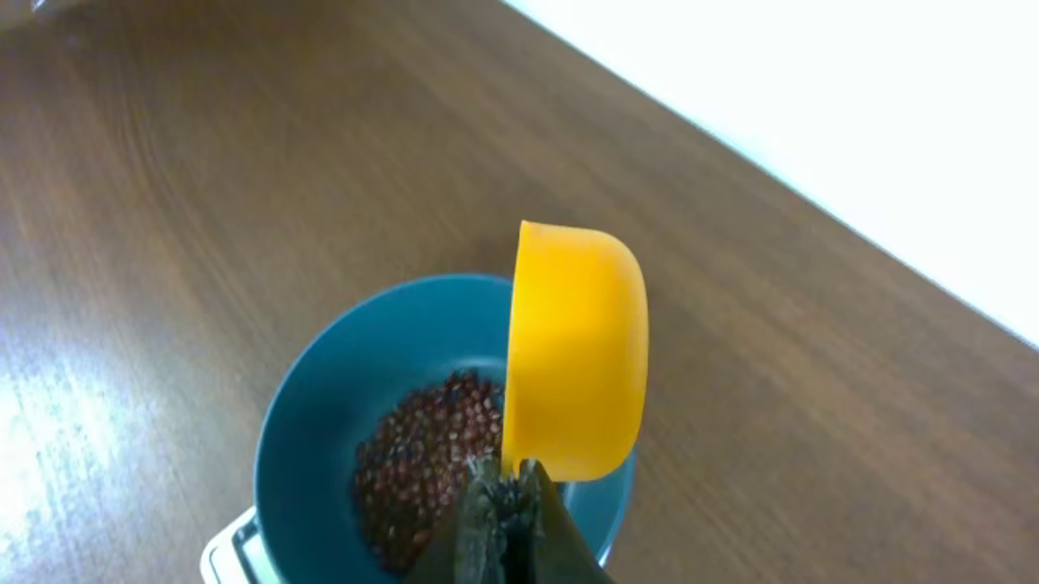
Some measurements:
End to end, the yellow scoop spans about 0.06 meters.
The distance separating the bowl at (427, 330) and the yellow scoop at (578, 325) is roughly 0.20 meters.
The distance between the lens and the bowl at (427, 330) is 0.30 meters.
